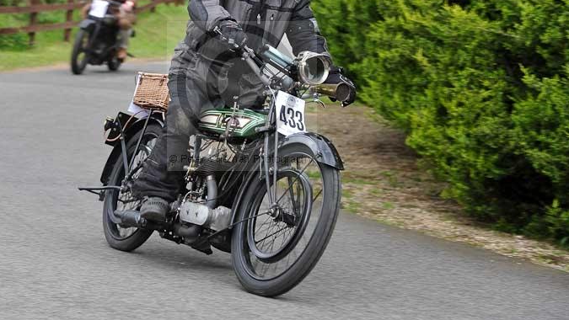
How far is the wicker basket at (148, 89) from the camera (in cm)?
1372.7
